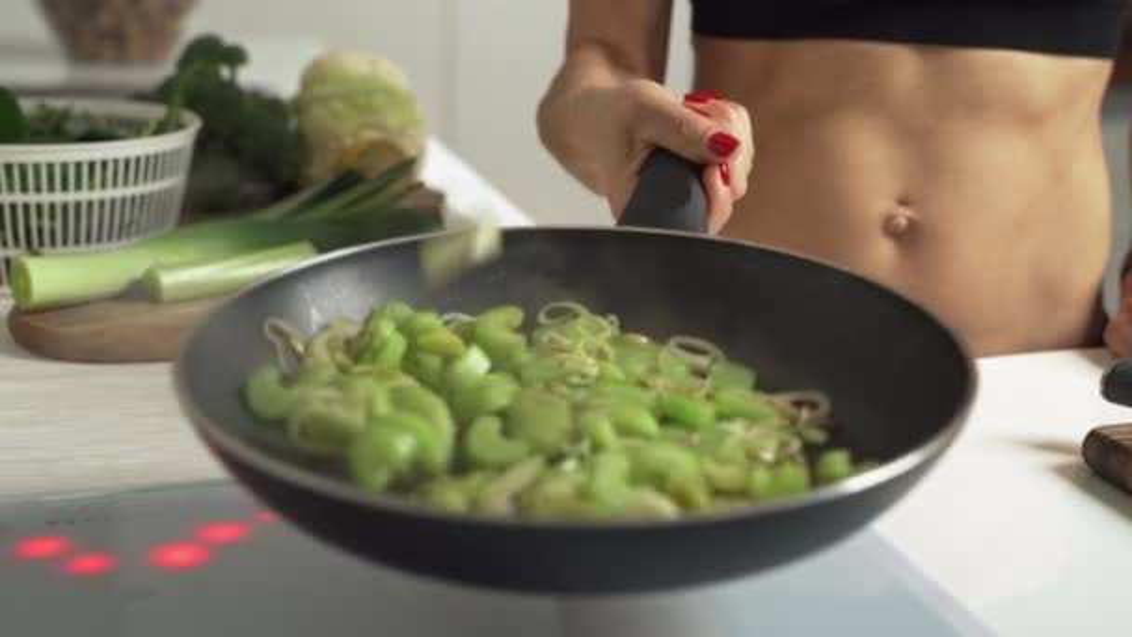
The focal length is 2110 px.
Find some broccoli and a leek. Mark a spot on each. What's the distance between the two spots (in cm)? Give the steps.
Broccoli: at (229, 127), depth ≈ 133.1 cm
Leek: at (228, 243), depth ≈ 112.0 cm
Difference across the image ≈ 8.7 cm
Depth difference = 133.1 − 112.0 = 21.1 cm
Straight-line distance = √(difference across the image² + depth difference²) = √(8.7² + 21.1²) = 22.8 cm
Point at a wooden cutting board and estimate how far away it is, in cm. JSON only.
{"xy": [108, 330], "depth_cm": 104.4}
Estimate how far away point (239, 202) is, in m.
1.322
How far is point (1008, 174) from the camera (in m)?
1.205
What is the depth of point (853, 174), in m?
1.194
